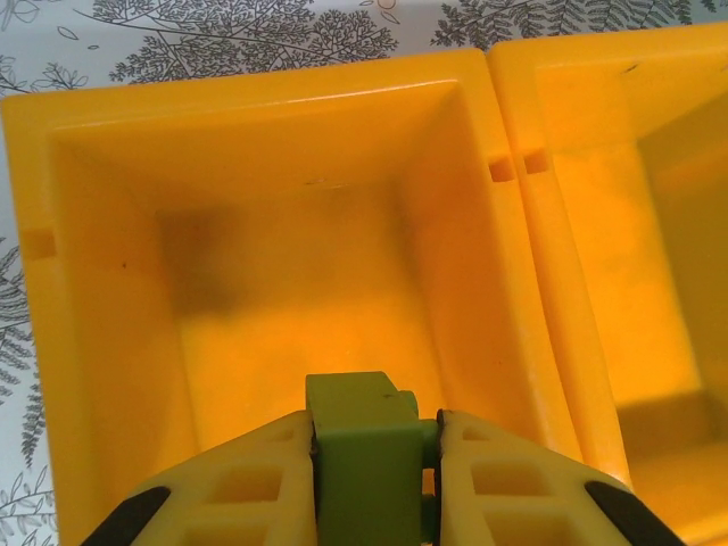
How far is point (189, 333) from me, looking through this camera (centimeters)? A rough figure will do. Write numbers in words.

seventeen centimetres

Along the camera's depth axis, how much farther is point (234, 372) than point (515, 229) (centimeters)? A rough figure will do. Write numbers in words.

six centimetres

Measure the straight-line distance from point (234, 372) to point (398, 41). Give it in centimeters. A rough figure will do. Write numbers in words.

sixteen centimetres

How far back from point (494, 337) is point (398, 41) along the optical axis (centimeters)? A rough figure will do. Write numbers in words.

seven centimetres

